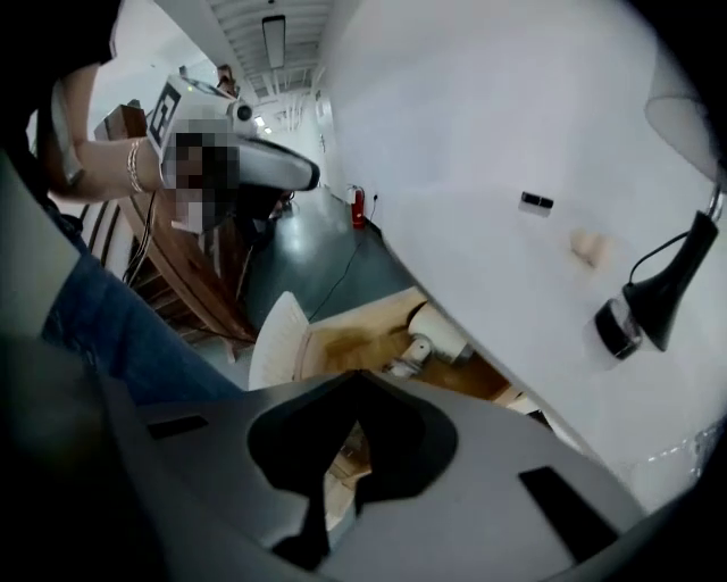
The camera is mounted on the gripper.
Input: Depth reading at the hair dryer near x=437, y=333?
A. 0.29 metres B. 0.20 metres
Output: A
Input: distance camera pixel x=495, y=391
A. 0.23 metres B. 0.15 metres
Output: A
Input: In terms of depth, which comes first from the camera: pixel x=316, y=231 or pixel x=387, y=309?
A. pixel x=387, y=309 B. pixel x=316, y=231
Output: A
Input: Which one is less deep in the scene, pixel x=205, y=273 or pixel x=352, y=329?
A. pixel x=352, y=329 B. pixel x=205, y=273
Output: A
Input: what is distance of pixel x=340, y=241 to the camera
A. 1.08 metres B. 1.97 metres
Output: B
